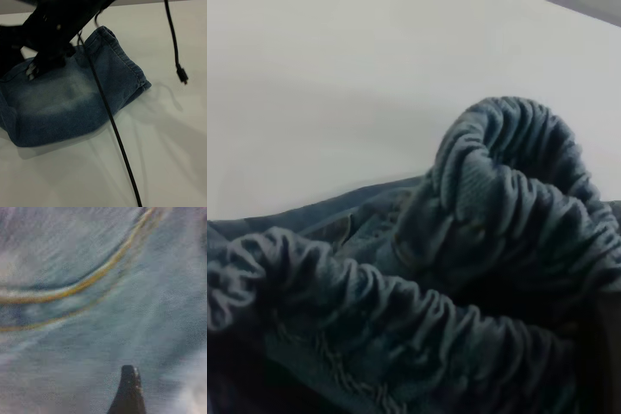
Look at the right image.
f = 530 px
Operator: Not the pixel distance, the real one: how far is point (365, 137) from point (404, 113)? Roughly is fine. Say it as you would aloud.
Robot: Two inches.
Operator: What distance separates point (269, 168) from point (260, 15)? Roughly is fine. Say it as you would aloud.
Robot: Five inches.
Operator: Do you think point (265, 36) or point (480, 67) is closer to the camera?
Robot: Point (265, 36).
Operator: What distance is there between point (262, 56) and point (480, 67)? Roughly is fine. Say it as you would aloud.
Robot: Eight inches.
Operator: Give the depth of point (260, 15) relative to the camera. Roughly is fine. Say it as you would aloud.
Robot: Sixteen inches.
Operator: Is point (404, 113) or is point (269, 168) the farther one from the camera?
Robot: Point (404, 113).
